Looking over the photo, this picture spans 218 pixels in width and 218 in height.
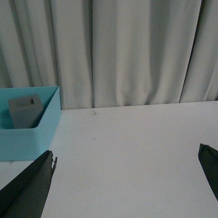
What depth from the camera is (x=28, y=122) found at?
0.517 metres

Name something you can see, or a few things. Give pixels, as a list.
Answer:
- box (8, 135)

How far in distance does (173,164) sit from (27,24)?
0.531 m

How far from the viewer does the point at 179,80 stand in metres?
0.625

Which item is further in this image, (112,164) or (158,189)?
(112,164)

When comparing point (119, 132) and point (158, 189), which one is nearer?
point (158, 189)

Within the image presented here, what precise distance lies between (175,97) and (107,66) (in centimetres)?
27.9

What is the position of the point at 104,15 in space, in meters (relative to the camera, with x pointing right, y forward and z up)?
(-0.013, 0.478, 0.247)

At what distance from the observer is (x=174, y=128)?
555 millimetres

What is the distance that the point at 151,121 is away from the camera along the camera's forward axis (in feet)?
1.924

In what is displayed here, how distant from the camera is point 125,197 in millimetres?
360

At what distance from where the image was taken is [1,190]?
0.224 feet

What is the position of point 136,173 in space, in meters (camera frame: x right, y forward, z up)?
(0.063, 0.412, -0.148)

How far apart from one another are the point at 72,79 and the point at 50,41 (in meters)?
0.132

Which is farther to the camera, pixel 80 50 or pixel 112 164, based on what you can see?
pixel 80 50

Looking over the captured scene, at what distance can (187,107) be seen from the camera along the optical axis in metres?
0.658

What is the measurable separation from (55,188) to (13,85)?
37.6 centimetres

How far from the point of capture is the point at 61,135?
533mm
